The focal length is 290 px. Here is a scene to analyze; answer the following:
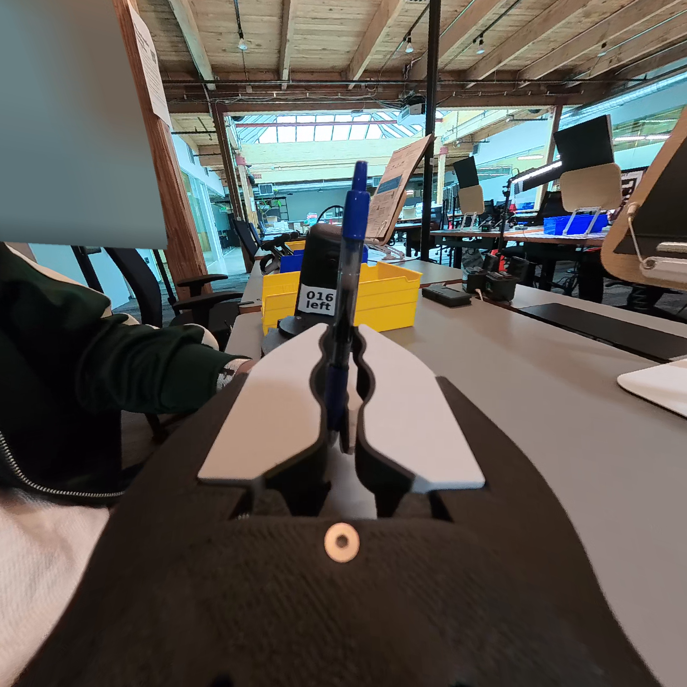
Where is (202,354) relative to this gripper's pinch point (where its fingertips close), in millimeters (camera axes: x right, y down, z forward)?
(-155, 20, 173)

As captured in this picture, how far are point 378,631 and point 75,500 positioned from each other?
1.092 ft

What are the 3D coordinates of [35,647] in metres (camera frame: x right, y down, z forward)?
(-0.178, 0.175, 0.166)

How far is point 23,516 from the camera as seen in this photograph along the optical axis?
211 millimetres

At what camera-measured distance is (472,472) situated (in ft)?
0.219

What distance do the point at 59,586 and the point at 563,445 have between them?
1.321ft

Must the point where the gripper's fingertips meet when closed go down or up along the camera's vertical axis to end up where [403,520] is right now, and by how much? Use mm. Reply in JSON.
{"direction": "down", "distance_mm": 41}

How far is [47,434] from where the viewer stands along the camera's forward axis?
0.266 meters

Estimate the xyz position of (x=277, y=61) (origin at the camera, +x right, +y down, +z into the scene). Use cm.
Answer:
(-105.5, -453.3, 463.1)

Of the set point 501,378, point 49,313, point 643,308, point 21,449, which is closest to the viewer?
point 21,449

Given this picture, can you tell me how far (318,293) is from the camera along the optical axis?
0.257 metres

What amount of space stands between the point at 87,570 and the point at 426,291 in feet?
2.482

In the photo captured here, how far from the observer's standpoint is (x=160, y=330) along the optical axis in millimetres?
335

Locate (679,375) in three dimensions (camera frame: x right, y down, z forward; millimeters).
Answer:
(398, 38, 341)

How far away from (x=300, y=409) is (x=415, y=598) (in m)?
0.049

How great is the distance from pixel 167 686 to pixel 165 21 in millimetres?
5841

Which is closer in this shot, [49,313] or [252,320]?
[49,313]

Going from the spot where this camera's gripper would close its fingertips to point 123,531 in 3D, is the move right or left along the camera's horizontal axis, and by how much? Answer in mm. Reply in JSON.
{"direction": "left", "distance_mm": 41}

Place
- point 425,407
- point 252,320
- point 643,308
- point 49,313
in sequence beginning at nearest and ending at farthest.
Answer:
1. point 425,407
2. point 49,313
3. point 252,320
4. point 643,308

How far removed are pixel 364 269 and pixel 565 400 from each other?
487 mm

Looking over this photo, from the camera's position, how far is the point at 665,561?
174mm

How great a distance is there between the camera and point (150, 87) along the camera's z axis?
1.404 m

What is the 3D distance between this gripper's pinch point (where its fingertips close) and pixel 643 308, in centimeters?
210.7

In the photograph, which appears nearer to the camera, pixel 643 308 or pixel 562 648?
pixel 562 648

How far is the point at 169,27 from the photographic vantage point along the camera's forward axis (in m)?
3.704

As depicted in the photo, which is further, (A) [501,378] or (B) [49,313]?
(A) [501,378]

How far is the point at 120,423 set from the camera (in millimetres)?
403
